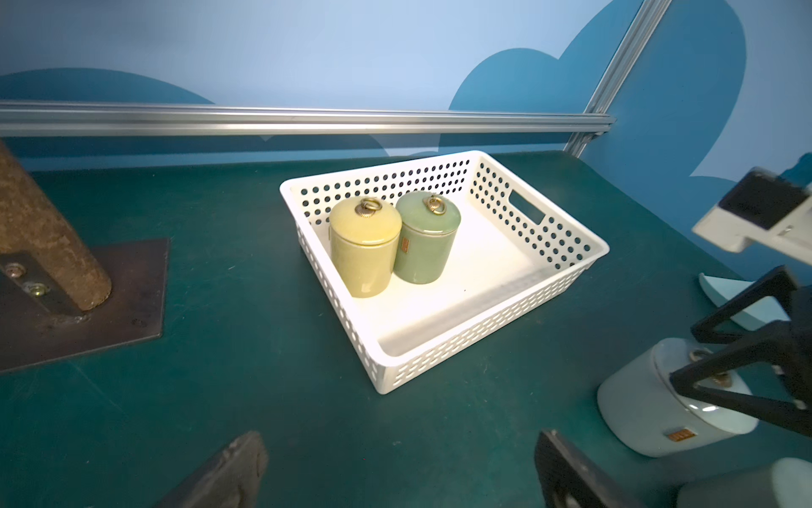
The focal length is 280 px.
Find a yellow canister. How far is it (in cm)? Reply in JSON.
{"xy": [365, 221], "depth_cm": 28.8}
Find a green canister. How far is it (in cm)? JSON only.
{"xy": [429, 214], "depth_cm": 31.5}
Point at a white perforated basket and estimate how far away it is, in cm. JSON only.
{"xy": [517, 260], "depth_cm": 42.5}
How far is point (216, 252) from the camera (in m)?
0.348
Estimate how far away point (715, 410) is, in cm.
22.1
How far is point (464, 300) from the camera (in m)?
0.360
